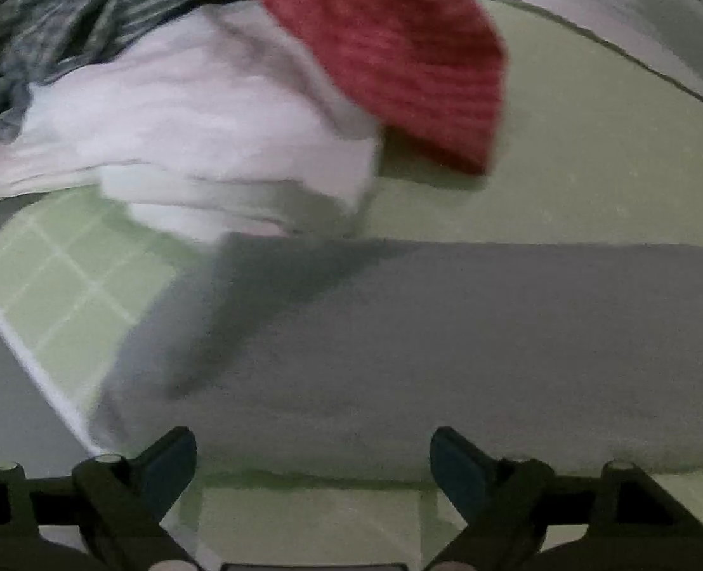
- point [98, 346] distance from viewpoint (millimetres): 191
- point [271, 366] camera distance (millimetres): 186
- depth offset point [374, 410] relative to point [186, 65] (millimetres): -40
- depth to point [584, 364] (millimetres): 203
